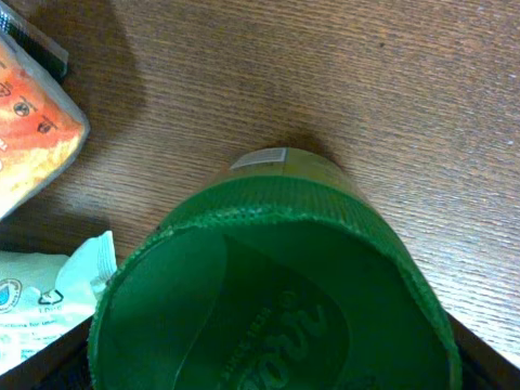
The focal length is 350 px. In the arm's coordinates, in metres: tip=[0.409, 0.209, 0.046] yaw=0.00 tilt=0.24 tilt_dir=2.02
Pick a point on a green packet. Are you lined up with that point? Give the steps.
Green packet: at (49, 53)
Where the gripper would land: (265, 250)
Gap right in the image ≈ -0.083 m
Gap up in the image ≈ 0.078 m
Image right, in the arm's axes = (cos(yaw), sin(yaw)) = (cos(0.00), sin(0.00)) = (1.000, 0.000)
Image up, in the arm's axes = (-sin(yaw), cos(yaw)) = (0.000, 1.000)
Move = gap right · image right + gap up · image up = -0.083 · (1.000, 0.000) + 0.078 · (0.000, 1.000) = (-0.083, 0.078) m
Goal = tip + move = (0.409, 0.209) + (-0.083, 0.078) = (0.326, 0.287) m
Distance to move = √((-0.083)² + 0.078²) = 0.114 m
Lined up (within 0.02 m)? 0.114 ≥ 0.02, so no
